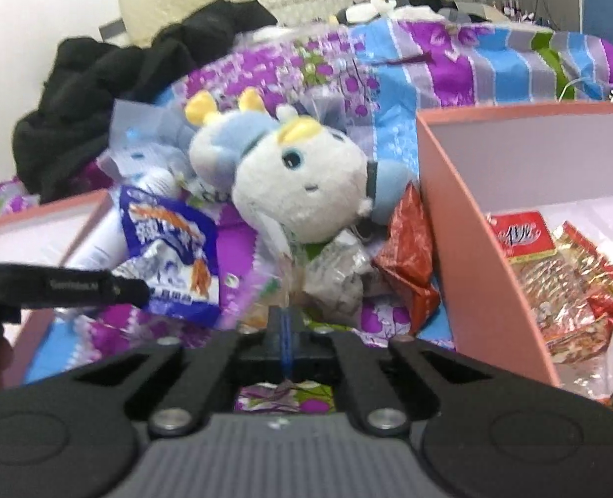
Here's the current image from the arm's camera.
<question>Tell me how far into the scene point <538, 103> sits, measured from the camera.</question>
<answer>28.2 centimetres</answer>
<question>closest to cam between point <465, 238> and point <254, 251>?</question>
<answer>point <465, 238></answer>
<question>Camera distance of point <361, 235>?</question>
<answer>34.9 centimetres</answer>
